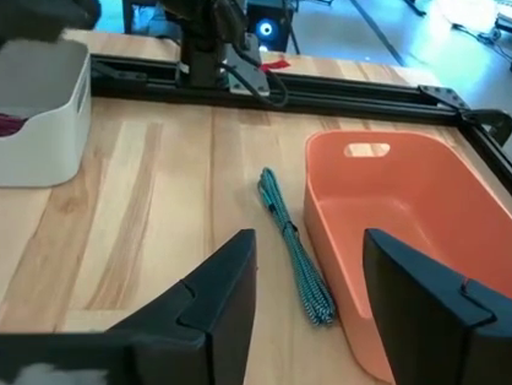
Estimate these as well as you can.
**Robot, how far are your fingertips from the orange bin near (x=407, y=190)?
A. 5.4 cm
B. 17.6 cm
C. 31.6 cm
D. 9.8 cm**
C

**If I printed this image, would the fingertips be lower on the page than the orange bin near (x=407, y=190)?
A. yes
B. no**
A

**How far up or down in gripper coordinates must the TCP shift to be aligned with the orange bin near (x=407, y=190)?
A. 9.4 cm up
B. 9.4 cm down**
B

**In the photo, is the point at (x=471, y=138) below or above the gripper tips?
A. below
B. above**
B

